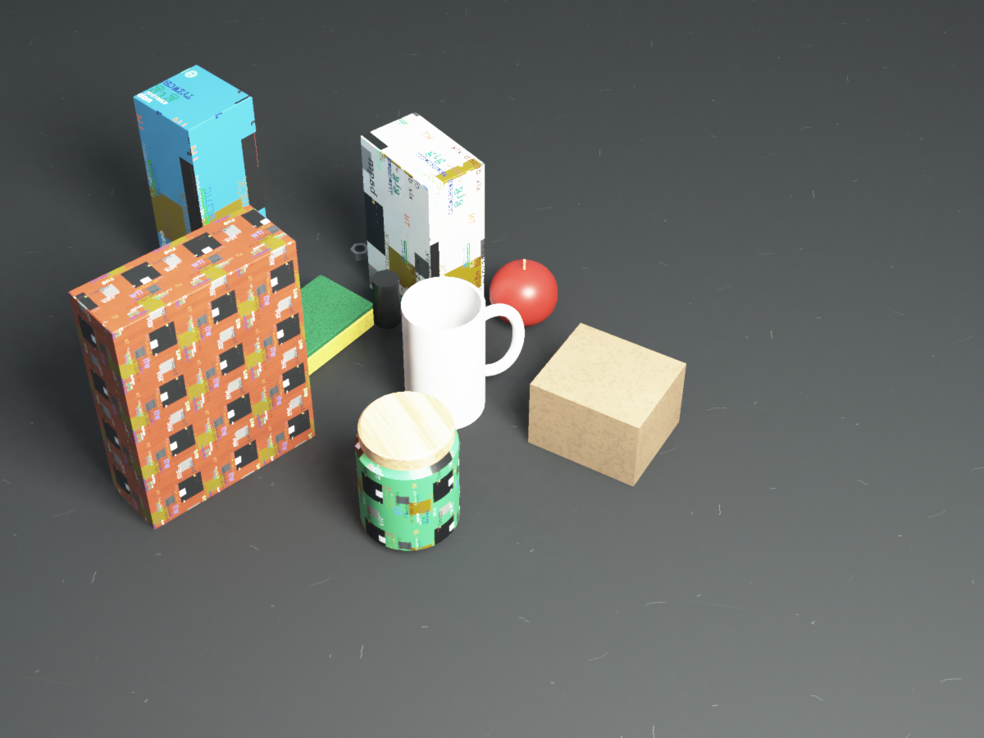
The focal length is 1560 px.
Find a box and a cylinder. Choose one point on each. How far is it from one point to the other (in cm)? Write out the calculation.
Box: pixel (422, 204), depth ~ 130.6 cm
Cylinder: pixel (386, 299), depth ~ 139.3 cm
Difference in the image plane ~ 8.4 cm
Depth difference = 139.3 - 130.6 = 8.7 cm
Straight-line distance = sqrt(difference in the image plane**2 + depth difference**2) = sqrt(8.4**2 + 8.7**2) = 12.1 cm
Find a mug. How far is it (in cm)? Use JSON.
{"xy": [455, 350], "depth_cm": 126.3}
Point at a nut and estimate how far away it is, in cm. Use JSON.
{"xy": [359, 252], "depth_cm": 148.4}
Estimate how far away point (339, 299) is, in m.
1.406
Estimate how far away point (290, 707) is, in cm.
112.1
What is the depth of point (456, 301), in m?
1.309
